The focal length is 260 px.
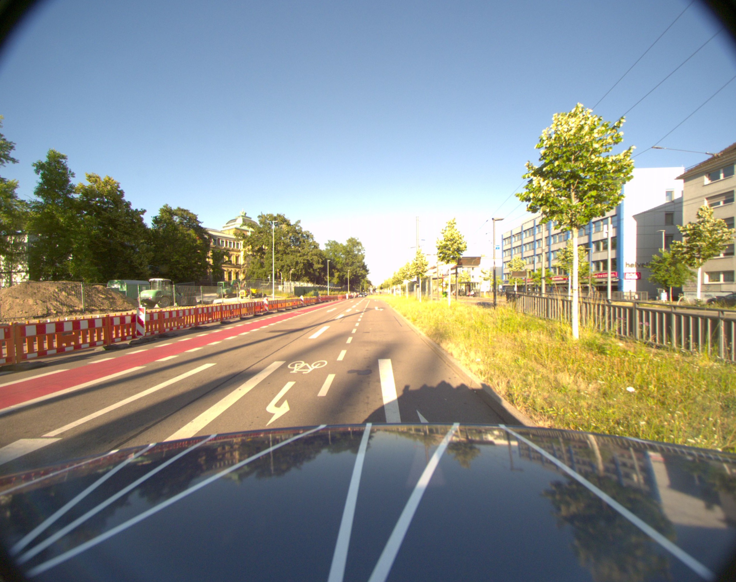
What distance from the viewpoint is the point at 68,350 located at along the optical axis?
8.45 meters

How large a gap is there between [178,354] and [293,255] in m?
59.5

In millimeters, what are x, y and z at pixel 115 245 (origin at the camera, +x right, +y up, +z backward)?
(-35376, 6763, -35963)

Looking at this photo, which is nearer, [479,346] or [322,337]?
[479,346]

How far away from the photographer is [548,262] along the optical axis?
5517 centimetres

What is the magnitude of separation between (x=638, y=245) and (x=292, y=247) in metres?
68.2

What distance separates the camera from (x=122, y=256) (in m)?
39.9

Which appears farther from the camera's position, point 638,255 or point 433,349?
point 638,255

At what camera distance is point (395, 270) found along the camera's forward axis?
55.5m

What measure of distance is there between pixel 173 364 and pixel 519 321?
10.6 m

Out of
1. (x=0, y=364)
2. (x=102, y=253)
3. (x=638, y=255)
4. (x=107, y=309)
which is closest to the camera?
(x=0, y=364)

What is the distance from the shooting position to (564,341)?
19.7 feet

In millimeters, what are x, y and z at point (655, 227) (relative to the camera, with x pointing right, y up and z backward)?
(42464, 9843, -38335)

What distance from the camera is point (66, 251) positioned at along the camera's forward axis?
30.1m

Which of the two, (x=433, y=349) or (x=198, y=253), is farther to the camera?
(x=198, y=253)

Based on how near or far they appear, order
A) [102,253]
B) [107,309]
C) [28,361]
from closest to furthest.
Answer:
[28,361] < [107,309] < [102,253]

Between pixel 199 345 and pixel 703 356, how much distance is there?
12.4 meters

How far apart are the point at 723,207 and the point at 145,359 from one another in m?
49.3

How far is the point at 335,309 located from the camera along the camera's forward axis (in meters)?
23.8

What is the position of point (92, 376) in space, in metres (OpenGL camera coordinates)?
(-6.27, -1.85, -5.85)

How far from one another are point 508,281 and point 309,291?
5431 cm

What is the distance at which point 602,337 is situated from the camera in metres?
5.69

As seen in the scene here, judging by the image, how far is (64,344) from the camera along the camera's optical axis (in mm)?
9248
